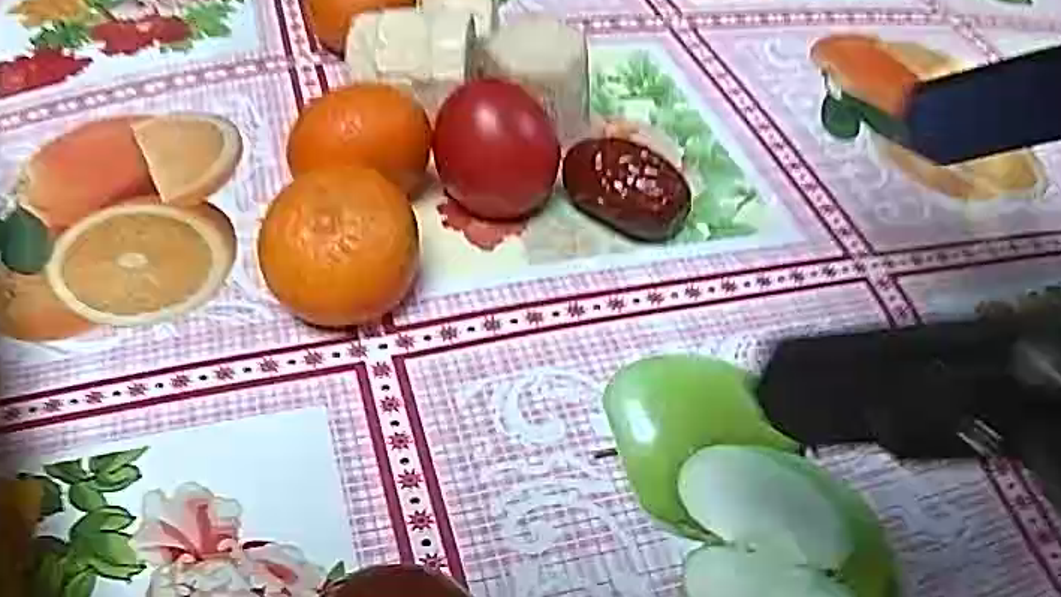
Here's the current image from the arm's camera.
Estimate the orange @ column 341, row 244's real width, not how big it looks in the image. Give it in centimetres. Around 3.3 centimeters, I'd say.
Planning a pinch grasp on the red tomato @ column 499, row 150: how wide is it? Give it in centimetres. I'd estimate 2.9 centimeters.
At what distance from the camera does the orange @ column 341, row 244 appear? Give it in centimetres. It's 18.1 centimeters away.
